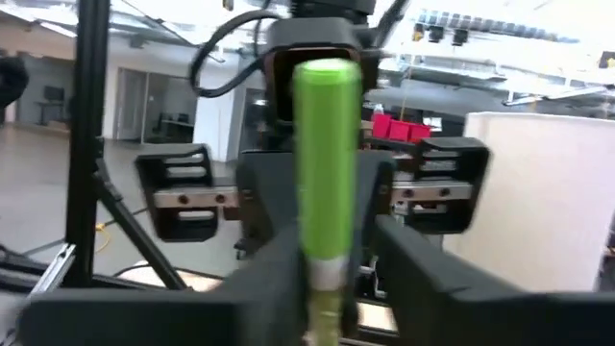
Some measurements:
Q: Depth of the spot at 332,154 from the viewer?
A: About 6.6 cm.
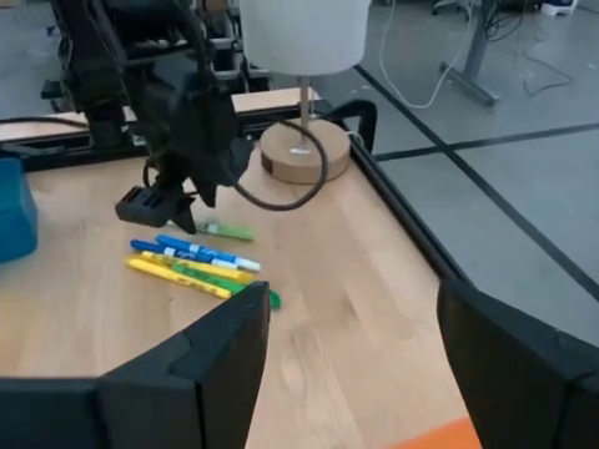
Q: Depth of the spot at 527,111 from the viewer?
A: About 254.9 cm.
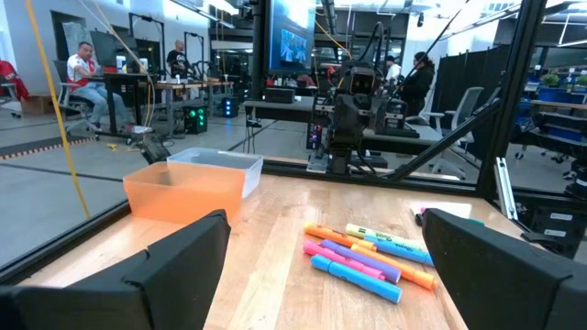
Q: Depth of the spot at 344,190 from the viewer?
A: About 71.4 cm.
